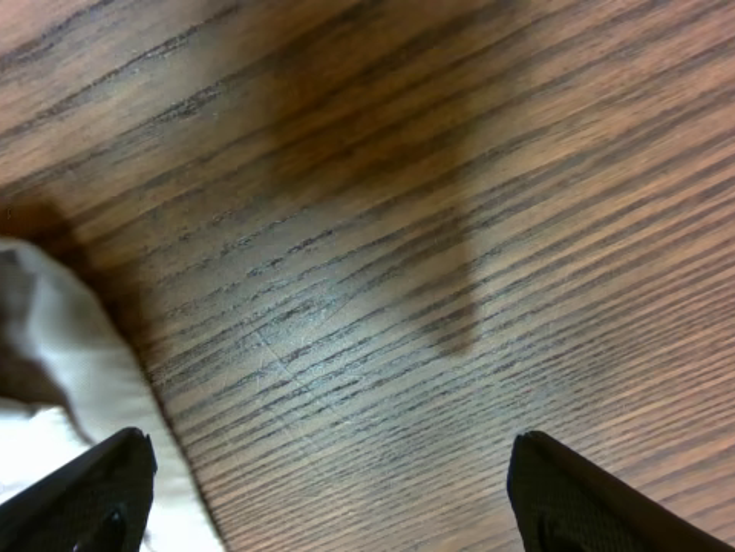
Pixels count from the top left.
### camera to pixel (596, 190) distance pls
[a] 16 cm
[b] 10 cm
[b]

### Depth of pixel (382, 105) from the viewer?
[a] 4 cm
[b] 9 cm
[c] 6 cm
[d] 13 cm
[b]

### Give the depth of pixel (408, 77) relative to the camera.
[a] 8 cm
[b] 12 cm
[a]

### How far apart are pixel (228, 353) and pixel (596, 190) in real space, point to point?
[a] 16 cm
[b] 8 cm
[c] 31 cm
[b]

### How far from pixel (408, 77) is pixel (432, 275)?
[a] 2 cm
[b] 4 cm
[b]

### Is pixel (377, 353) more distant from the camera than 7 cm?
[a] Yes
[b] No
[a]

